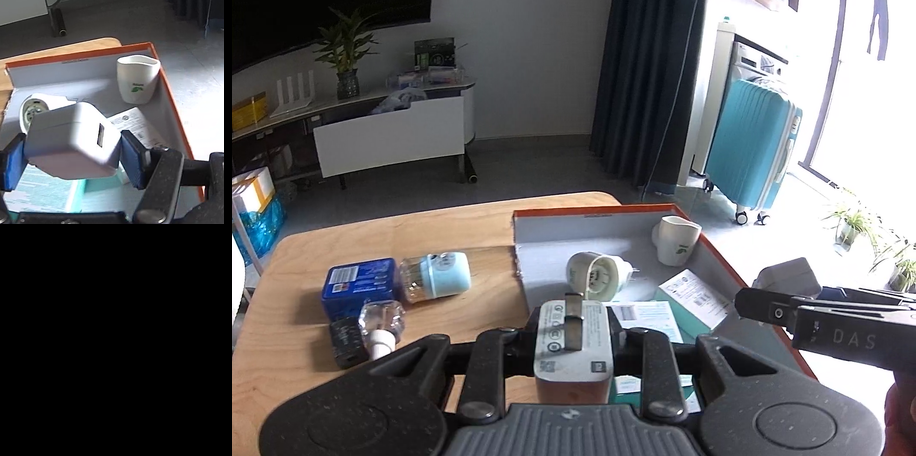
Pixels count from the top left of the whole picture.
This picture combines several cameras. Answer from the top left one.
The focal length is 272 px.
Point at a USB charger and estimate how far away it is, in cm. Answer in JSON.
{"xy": [76, 145], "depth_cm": 10.4}
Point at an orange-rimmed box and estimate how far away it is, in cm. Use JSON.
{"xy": [174, 109], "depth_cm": 26.4}
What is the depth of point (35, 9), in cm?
125.2
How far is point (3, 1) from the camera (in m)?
1.205
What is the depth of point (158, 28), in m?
1.306
